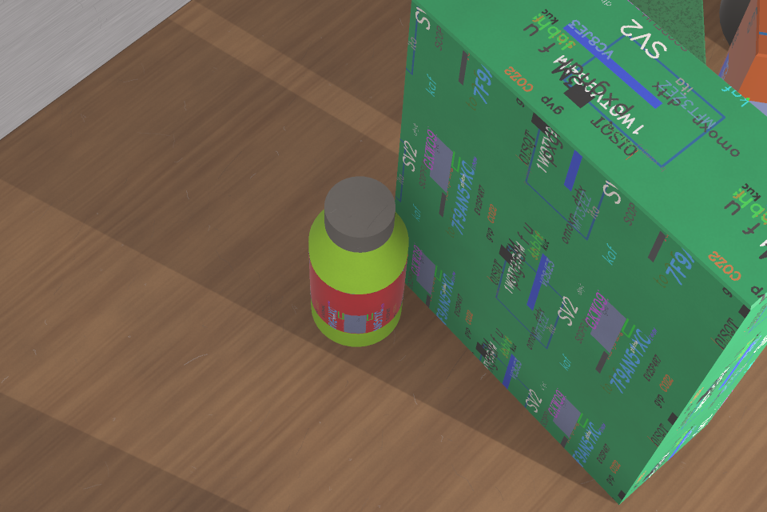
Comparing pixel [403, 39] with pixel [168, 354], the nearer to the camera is pixel [168, 354].
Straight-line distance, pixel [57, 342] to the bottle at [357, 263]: 160 mm.
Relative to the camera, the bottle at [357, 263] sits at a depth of 524 mm.
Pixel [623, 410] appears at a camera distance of 493 mm.
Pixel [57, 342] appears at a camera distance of 584 mm.
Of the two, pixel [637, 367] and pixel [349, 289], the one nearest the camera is pixel [637, 367].
